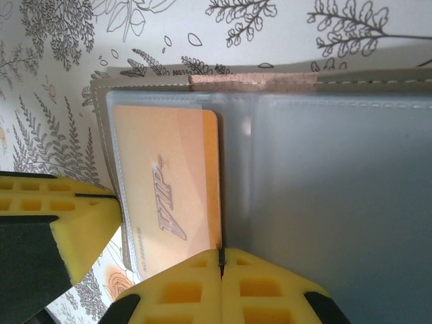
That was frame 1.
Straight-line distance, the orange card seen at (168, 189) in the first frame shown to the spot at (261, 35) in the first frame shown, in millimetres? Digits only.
61
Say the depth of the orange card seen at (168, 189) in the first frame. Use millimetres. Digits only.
100
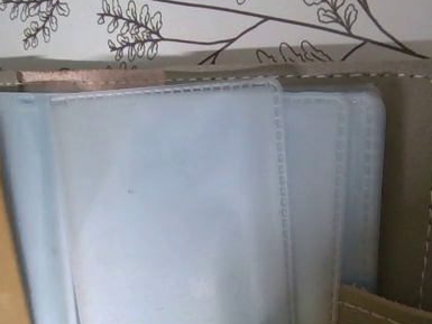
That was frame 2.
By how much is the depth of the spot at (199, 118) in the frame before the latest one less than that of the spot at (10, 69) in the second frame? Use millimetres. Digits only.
44
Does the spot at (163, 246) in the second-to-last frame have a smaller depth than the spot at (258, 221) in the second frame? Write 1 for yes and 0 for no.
0
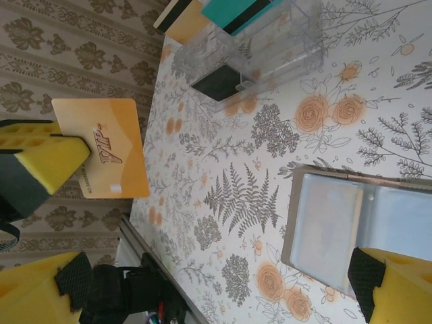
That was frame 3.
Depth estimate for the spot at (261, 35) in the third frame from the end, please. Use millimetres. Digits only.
78
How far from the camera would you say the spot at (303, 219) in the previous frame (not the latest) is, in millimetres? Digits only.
74
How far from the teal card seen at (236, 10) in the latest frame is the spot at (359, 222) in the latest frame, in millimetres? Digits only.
260
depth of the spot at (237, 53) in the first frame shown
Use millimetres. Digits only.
83
